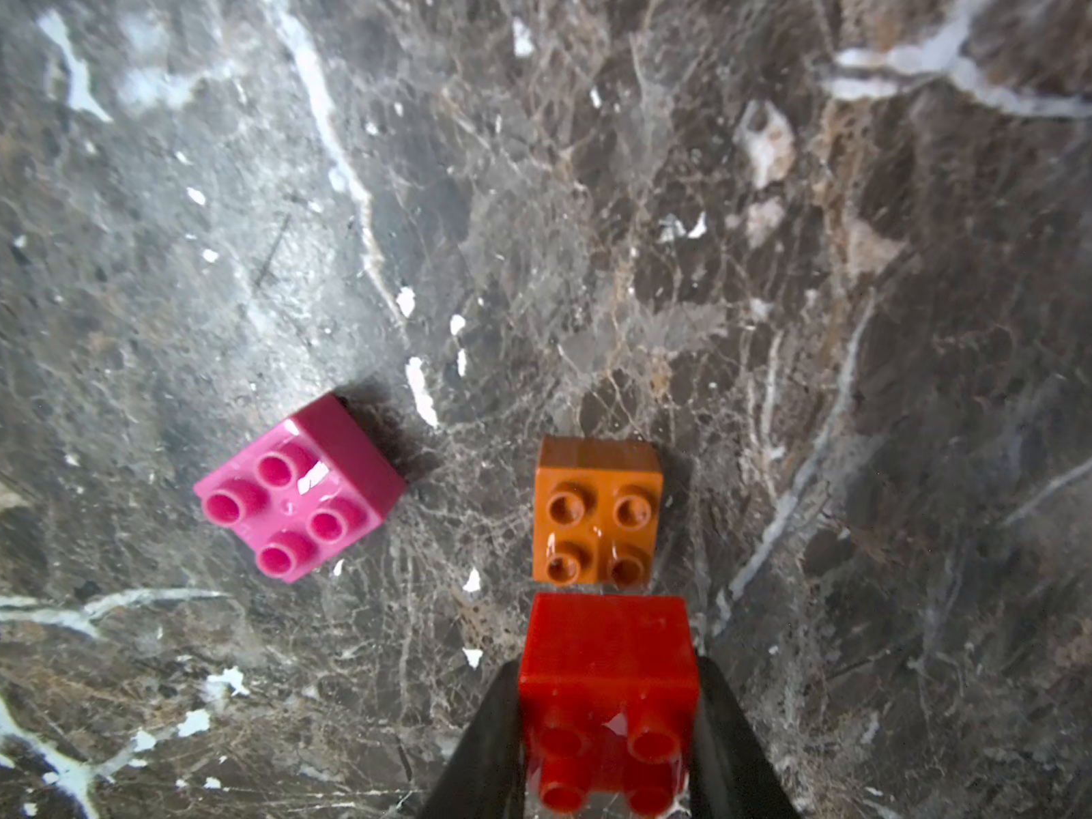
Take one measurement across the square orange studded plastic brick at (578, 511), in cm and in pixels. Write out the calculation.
Actual span ≈ 3.1 cm
Opposite edges: (534, 510), (659, 514)
Span in pixels = √((659 − 534)² + (514 − 510)²) = 125 px
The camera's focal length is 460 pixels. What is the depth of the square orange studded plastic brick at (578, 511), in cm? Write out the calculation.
Depth = focal length × actual span ÷ span in pixels = 460 × 3.1 ÷ 125 = 11.4 cm
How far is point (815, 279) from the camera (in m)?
0.119
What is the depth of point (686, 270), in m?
0.117
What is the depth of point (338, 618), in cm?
14.7
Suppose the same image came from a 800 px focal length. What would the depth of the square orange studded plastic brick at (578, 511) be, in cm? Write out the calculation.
Depth = focal length × actual span ÷ span in pixels = 800 × 3.1 ÷ 125 = 19.8 cm
